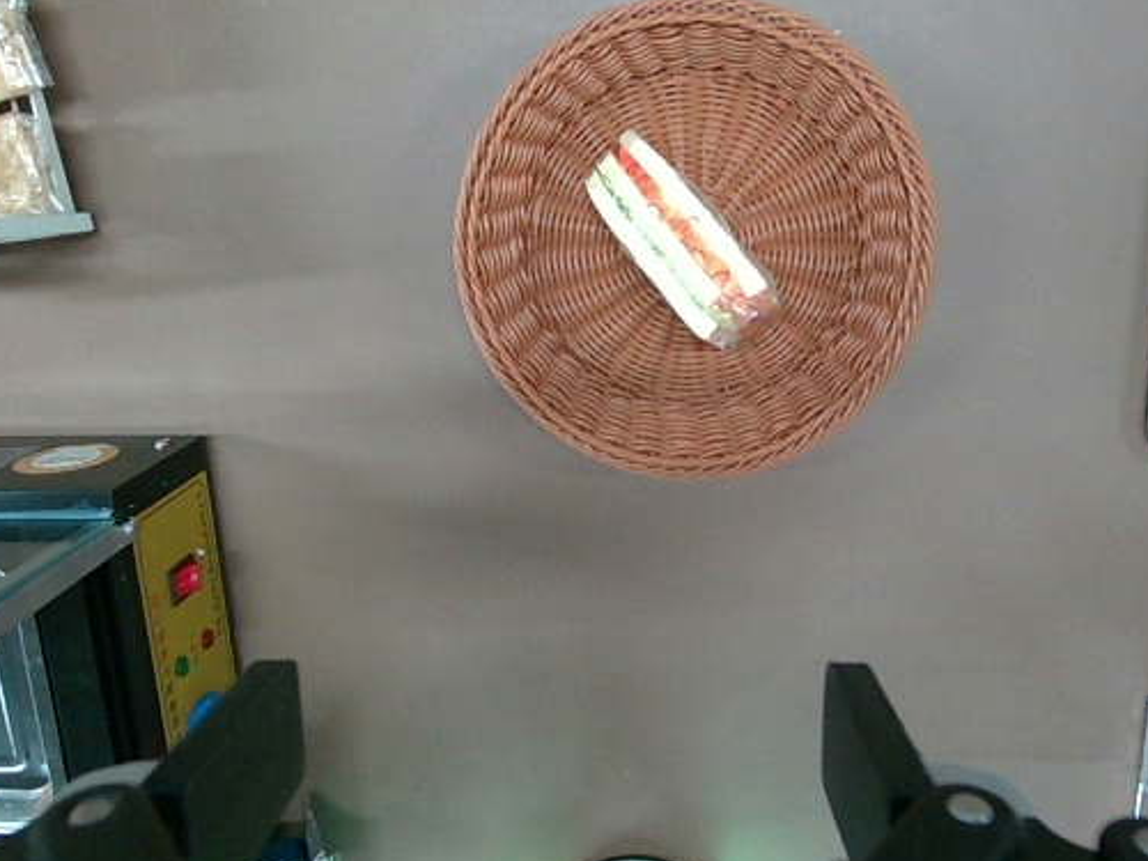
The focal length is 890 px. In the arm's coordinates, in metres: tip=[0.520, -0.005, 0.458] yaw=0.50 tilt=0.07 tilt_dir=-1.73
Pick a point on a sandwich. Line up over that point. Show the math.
Sandwich: pixel (680, 242)
Where the gripper would land: (640, 324)
Gap right in the image ≈ 0.027 m
Gap up in the image ≈ 0.059 m
Image right, in the arm's axes = (cos(yaw), sin(yaw)) = (cos(0.50), sin(0.50)) = (0.878, 0.479)
Image up, in the arm's axes = (-sin(yaw), cos(yaw)) = (-0.479, 0.878)
Move = gap right * image right + gap up * image up = 0.027 * (0.878, 0.479) + 0.059 * (-0.479, 0.878) = (-0.005, 0.065) m
Target = tip + move = (0.520, -0.005) + (-0.005, 0.065) = (0.515, 0.060) m
Distance to move = sqrt((-0.005)^2 + 0.065^2) = 0.065 m
Lined up before moving (within 0.02 m)? 0.065 >= 0.02, so no
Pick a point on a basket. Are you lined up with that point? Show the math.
Basket: pixel (540, 336)
Where the gripper would land: (640, 324)
Gap right in the image ≈ -0.066 m
Gap up in the image ≈ -0.006 m
Image right, in the arm's axes = (cos(yaw), sin(yaw)) = (cos(0.50), sin(0.50)) = (0.878, 0.479)
Image up, in the arm's axes = (-sin(yaw), cos(yaw)) = (-0.479, 0.878)
Move = gap right * image right + gap up * image up = -0.066 * (0.878, 0.479) + (-0.006) * (-0.479, 0.878) = (-0.055, -0.037) m
Target = tip + move = (0.520, -0.005) + (-0.055, -0.037) = (0.465, -0.042) m
Distance to move = sqrt((-0.055)^2 + (-0.037)^2) = 0.066 m
Lined up (within 0.02 m)? 0.066 >= 0.02, so no
